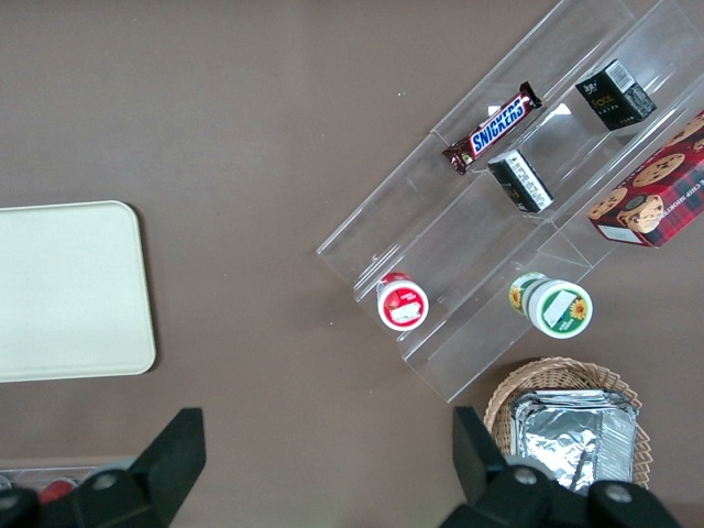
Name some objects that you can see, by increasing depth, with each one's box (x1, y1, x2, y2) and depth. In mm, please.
white green-lidded container: [509, 273, 593, 339], 390 mm
chocolate candy bar: [487, 150, 553, 212], 428 mm
white red-lidded container: [377, 272, 429, 332], 428 mm
chocolate candy bar: [443, 82, 542, 175], 511 mm
clear plastic tray: [318, 0, 704, 400], 620 mm
wicker basket: [484, 358, 652, 488], 644 mm

